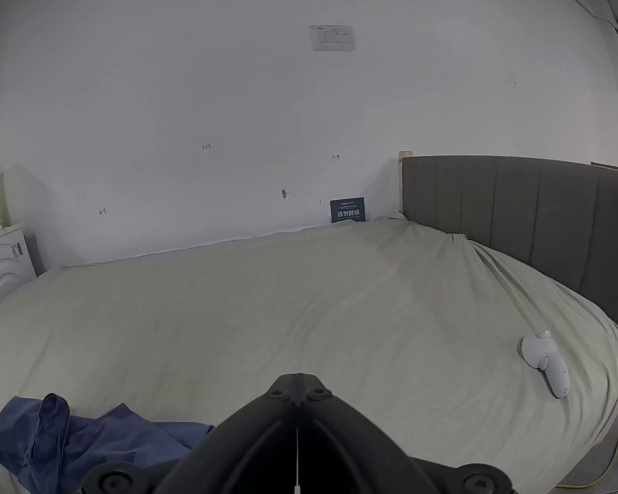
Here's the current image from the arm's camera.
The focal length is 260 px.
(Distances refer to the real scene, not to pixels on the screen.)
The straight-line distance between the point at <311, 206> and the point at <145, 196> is 84.7 centimetres.
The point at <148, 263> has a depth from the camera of 96.4 centimetres.
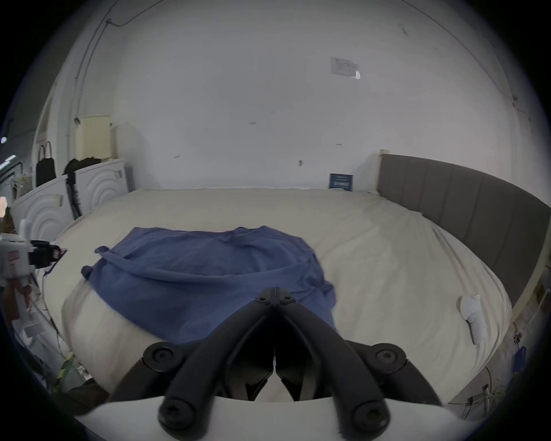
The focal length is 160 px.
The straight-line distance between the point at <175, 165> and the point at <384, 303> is 151.6 centimetres.
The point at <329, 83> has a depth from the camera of 84.2 centimetres.
